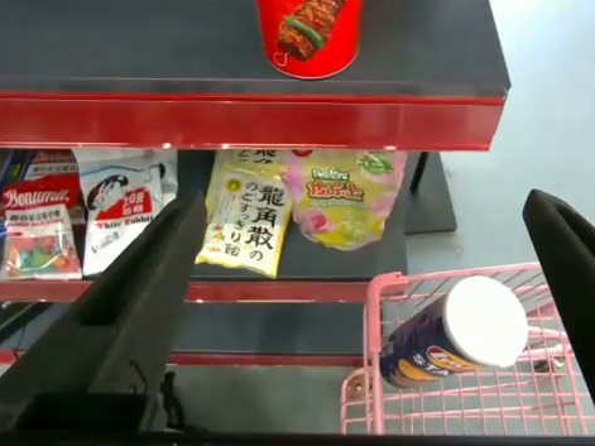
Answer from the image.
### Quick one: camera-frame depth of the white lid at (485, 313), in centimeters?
31.7 centimeters

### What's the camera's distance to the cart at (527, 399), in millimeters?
1015 millimeters

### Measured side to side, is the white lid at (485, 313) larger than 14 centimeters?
No

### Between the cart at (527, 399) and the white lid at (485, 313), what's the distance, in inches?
34.0 inches

